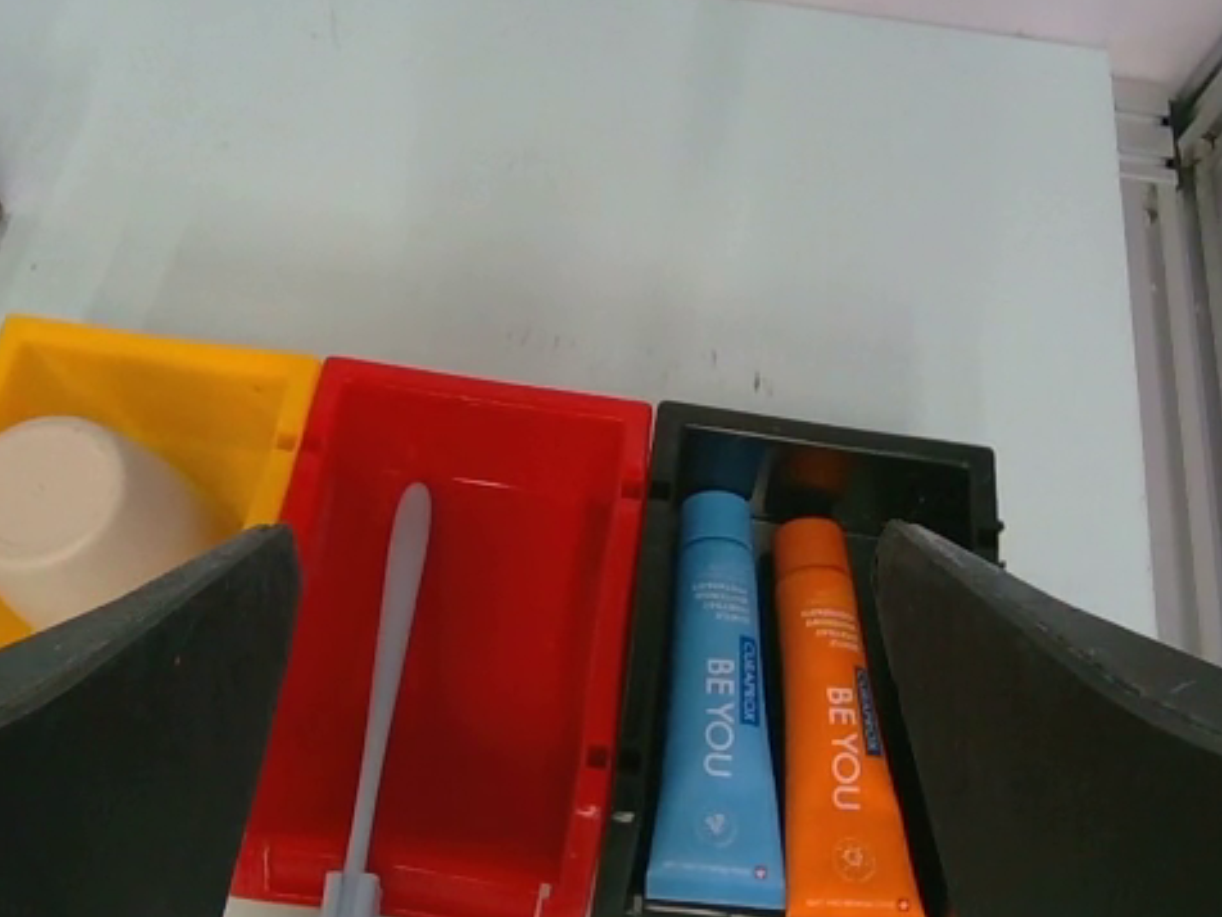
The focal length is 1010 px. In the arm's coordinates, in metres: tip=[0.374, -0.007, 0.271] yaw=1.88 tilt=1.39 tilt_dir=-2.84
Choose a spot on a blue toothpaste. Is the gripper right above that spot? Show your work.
Blue toothpaste: at (714, 856)
Where the gripper would land: (574, 767)
Gap right in the image ≈ 0.046 m
Gap up in the image ≈ -0.022 m
Image right, in the arm's axes = (cos(yaw), sin(yaw)) = (cos(1.88), sin(1.88)) = (-0.304, 0.953)
Image up, in the arm's axes = (-sin(yaw), cos(yaw)) = (-0.953, -0.304)
Move = gap right * image right + gap up * image up = 0.046 * (-0.304, 0.953) + (-0.022) * (-0.953, -0.304) = (0.007, 0.051) m
Target = tip + move = (0.374, -0.007) + (0.007, 0.051) = (0.381, 0.044) m
Length of the move = sqrt(0.007^2 + 0.051^2) = 0.051 m
Lined up (within 0.02 m)? 0.051 >= 0.02, so no
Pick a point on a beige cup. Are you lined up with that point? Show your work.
Beige cup: at (70, 515)
Where the gripper would land: (574, 767)
Gap right in the image ≈ -0.155 m
Gap up in the image ≈ 0.068 m
Image right, in the arm's axes = (cos(yaw), sin(yaw)) = (cos(1.88), sin(1.88)) = (-0.304, 0.953)
Image up, in the arm's axes = (-sin(yaw), cos(yaw)) = (-0.953, -0.304)
Move = gap right * image right + gap up * image up = -0.155 * (-0.304, 0.953) + 0.068 * (-0.953, -0.304) = (-0.018, -0.168) m
Target = tip + move = (0.374, -0.007) + (-0.018, -0.168) = (0.356, -0.175) m
Length of the move = sqrt((-0.018)^2 + (-0.168)^2) = 0.169 m
Lined up (within 0.02 m)? 0.169 >= 0.02, so no
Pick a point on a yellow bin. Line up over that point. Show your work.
Yellow bin: at (216, 412)
Where the gripper would land: (574, 767)
Gap right in the image ≈ -0.139 m
Gap up in the image ≈ 0.137 m
Image right, in the arm's axes = (cos(yaw), sin(yaw)) = (cos(1.88), sin(1.88)) = (-0.304, 0.953)
Image up, in the arm's axes = (-sin(yaw), cos(yaw)) = (-0.953, -0.304)
Move = gap right * image right + gap up * image up = -0.139 * (-0.304, 0.953) + 0.137 * (-0.953, -0.304) = (-0.088, -0.174) m
Target = tip + move = (0.374, -0.007) + (-0.088, -0.174) = (0.286, -0.181) m
Length of the move = sqrt((-0.088)^2 + (-0.174)^2) = 0.195 m
Lined up already (within 0.02 m)? 0.195 >= 0.02, so no
